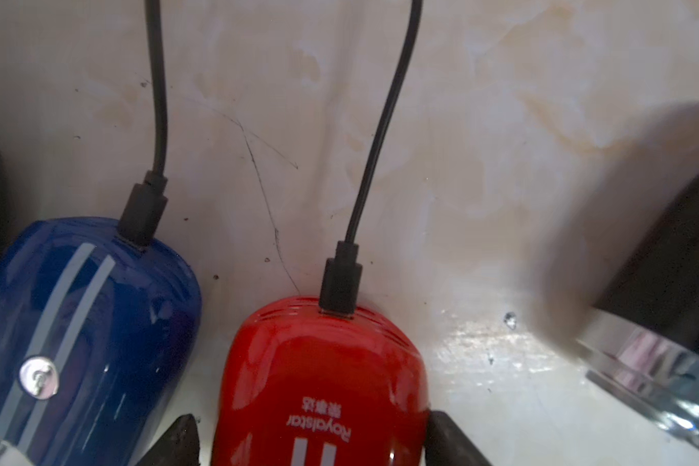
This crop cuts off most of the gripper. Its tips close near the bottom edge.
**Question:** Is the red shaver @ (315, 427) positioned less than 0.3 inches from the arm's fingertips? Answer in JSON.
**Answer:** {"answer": false}

